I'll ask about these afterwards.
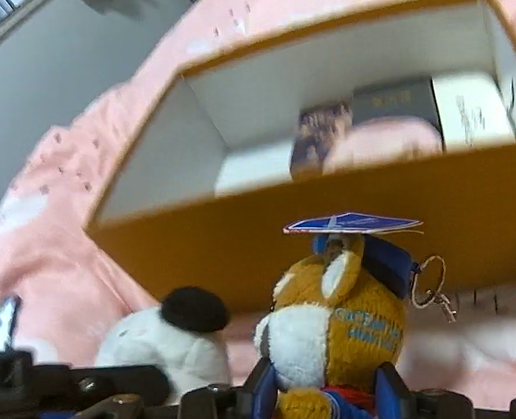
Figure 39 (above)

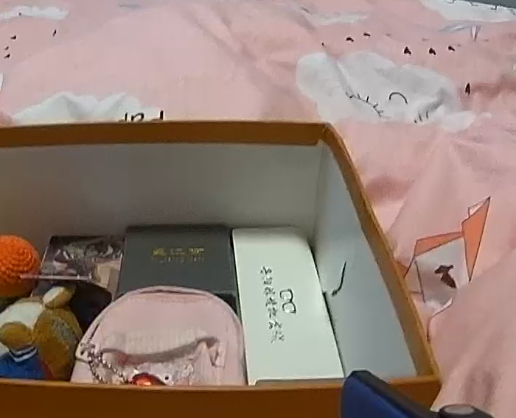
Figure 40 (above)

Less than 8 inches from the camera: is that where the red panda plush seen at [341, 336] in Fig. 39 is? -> Yes.
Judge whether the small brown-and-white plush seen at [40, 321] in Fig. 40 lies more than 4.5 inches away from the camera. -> Yes.
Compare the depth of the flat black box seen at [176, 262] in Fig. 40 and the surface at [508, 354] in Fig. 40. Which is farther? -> flat black box seen at [176, 262] in Fig. 40
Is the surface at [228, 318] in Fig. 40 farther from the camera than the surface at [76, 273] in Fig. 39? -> No.
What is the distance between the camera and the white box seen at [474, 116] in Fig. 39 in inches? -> 12.0
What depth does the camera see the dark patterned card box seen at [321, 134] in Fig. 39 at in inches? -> 15.2
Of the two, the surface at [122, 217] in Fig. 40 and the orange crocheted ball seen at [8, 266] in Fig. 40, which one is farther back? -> surface at [122, 217] in Fig. 40
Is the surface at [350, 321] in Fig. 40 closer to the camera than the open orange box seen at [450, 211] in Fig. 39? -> No.
